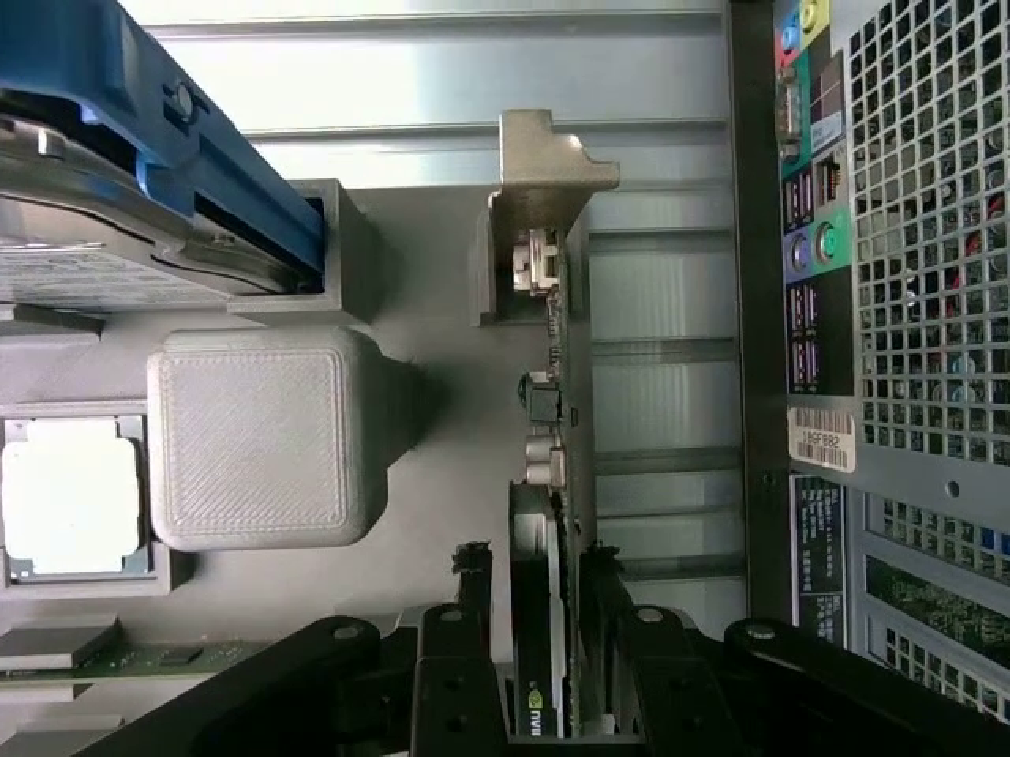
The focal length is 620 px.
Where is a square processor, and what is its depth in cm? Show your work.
Position in the image: (71, 503)
Opposite edges: (69, 418), (79, 579)
Apparent size = sqrt((79 - 69)^2 + (579 - 418)^2) = 161 px
Physical size ≈ 5.3 cm
Distance from the camera = focal length * physical size / apparent size = 620 * 5.3 / 161 = 20.4 cm
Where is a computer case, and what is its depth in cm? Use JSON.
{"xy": [931, 237], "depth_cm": 14.2}
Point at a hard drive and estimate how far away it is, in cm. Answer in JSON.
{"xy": [93, 268], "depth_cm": 13.2}
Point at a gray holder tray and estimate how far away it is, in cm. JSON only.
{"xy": [425, 316], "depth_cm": 21.6}
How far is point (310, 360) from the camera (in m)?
0.077
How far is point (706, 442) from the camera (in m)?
0.222
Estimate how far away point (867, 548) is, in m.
0.200
